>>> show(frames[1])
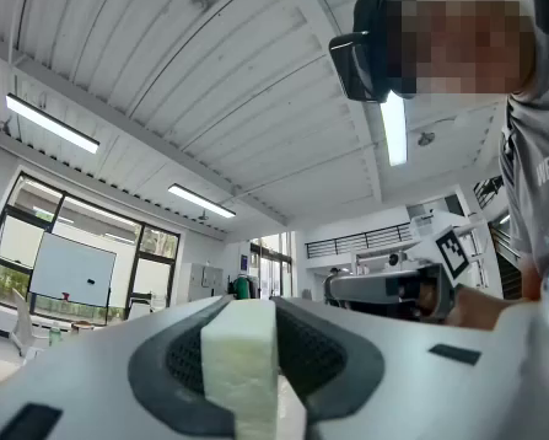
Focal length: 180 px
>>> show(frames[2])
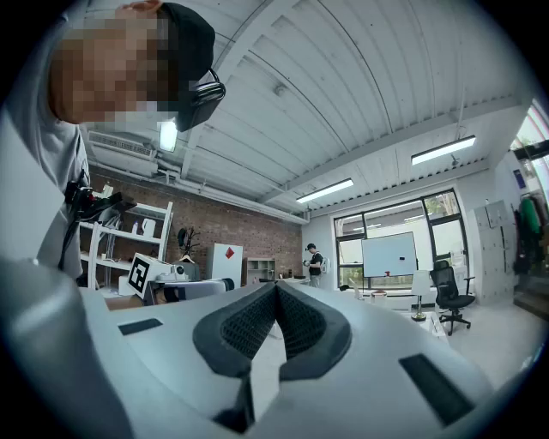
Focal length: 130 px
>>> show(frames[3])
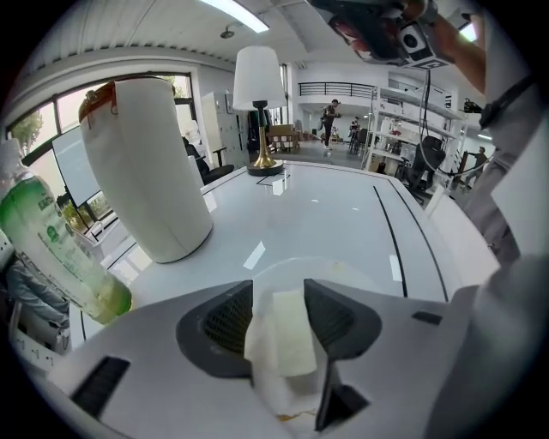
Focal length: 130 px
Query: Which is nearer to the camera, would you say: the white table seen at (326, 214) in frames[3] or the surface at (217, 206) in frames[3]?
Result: The white table seen at (326, 214) in frames[3].
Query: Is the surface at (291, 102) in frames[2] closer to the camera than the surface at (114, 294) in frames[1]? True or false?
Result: True.
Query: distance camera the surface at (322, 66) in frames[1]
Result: Roughly 4.2 ft.
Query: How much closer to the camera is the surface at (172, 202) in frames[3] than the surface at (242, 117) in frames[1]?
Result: 5.3 ft.
